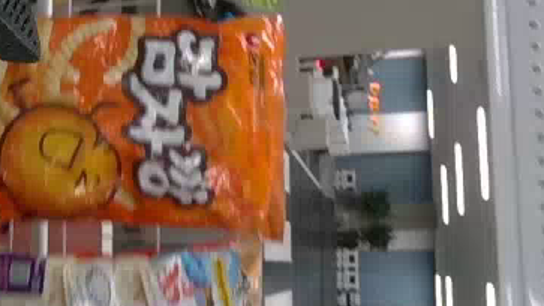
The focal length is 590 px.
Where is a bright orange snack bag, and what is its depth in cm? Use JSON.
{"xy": [147, 120], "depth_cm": 38.7}
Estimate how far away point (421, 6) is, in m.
1.95
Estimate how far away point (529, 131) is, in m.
0.40
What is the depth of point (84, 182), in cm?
37.6
